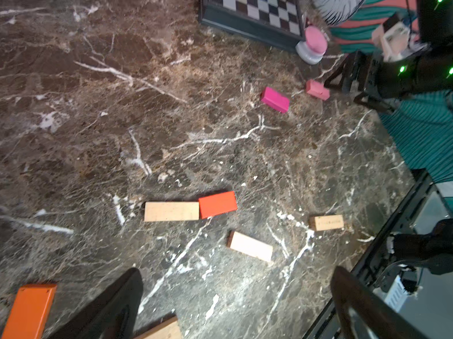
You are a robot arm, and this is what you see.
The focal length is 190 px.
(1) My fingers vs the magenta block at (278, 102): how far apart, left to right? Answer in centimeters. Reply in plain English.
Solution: For the magenta block at (278, 102): 9.4 centimetres to the right.
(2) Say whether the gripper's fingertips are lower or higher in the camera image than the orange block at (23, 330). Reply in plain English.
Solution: In the camera image, the gripper's fingertips appear higher than the orange block at (23, 330).
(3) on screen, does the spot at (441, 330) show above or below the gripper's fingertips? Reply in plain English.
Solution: The spot at (441, 330) appears below the gripper's fingertips in the photo.
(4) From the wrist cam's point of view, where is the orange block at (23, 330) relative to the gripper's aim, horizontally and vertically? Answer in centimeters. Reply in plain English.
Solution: Needs 21.5 centimetres to the left and 14.0 centimetres down to point at the orange block at (23, 330).
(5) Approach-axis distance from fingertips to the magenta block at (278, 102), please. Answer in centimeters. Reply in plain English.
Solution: I'd say 36.3 centimetres.
